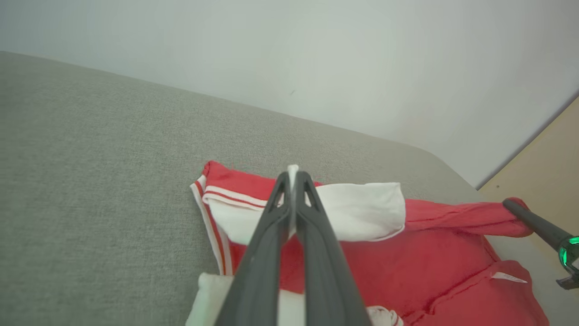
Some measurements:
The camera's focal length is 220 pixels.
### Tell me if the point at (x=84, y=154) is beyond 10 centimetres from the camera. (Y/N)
Y

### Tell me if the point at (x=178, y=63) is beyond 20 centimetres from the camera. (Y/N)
Y

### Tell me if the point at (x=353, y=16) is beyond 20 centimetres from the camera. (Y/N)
Y

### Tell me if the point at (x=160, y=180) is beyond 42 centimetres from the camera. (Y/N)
N

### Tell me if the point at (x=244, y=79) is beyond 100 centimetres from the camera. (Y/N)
N

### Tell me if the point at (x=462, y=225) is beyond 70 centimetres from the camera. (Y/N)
N

